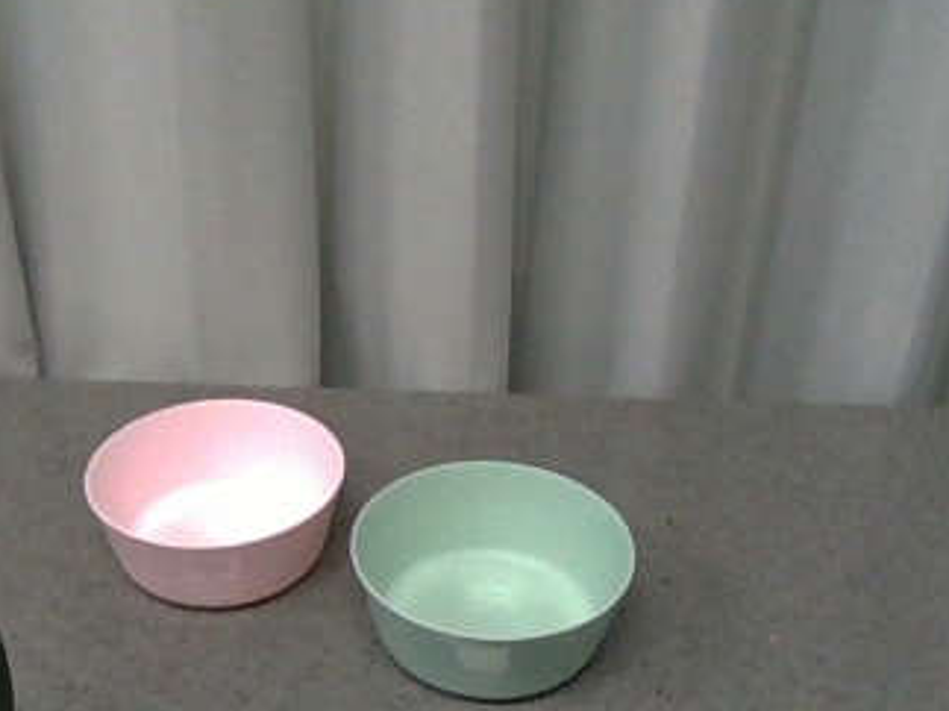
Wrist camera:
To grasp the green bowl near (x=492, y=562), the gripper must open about 11.5 centimetres.
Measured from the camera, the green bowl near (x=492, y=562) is 54.5 centimetres away.
